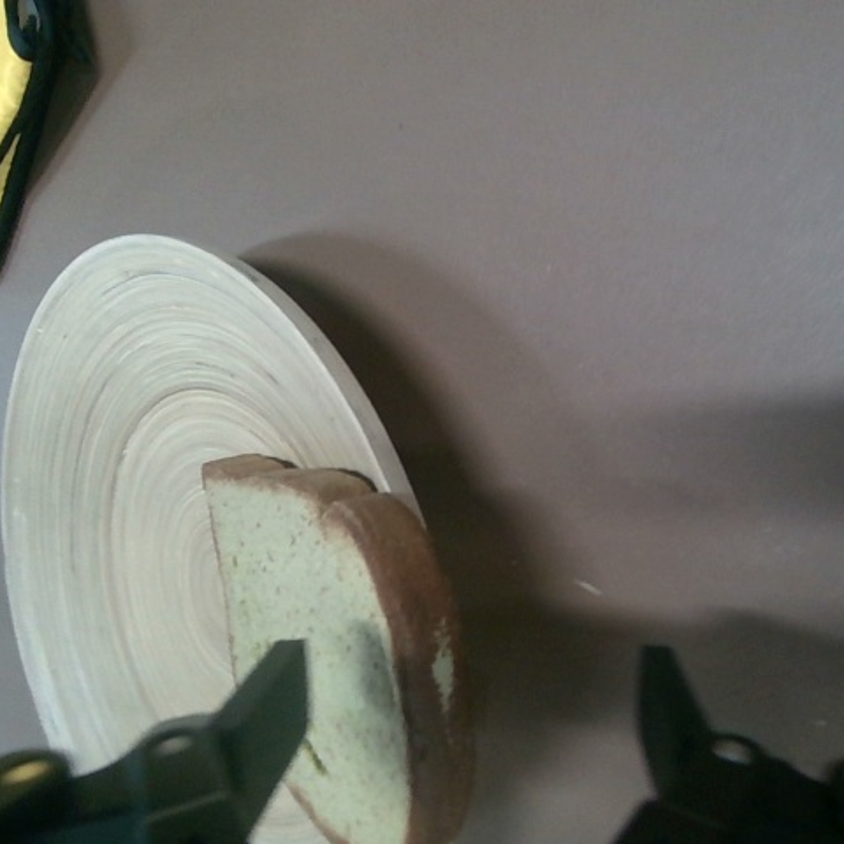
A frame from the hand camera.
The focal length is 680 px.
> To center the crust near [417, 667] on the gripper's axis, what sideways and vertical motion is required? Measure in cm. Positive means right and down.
[-1.5, -0.2]
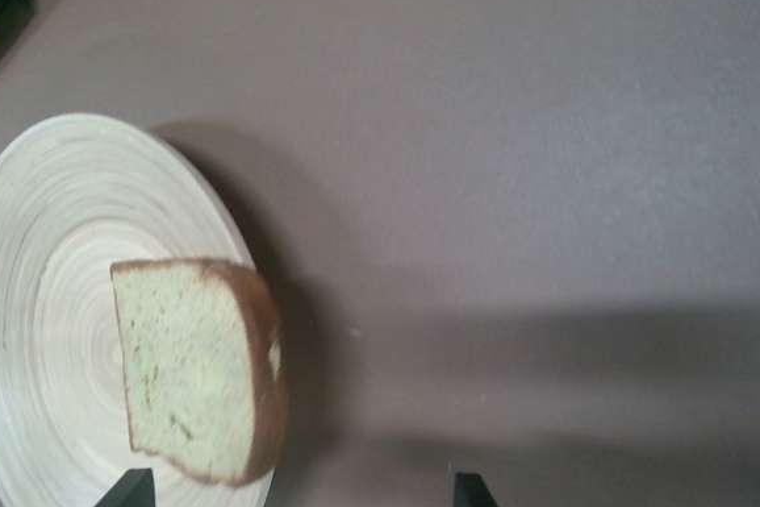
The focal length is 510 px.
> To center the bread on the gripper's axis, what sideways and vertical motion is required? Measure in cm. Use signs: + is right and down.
[-6.1, -1.6]
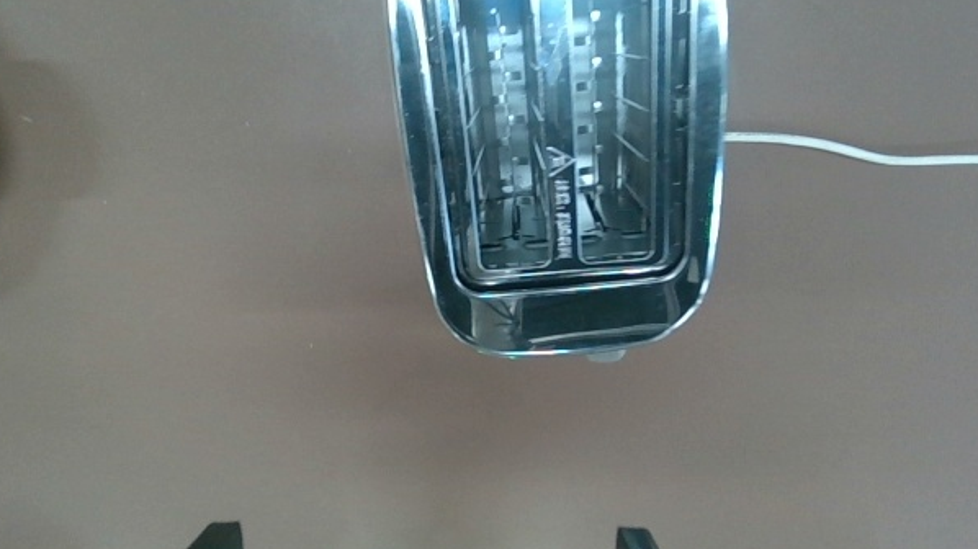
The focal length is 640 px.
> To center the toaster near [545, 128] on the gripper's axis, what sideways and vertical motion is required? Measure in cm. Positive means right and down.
[+4.5, -13.0]
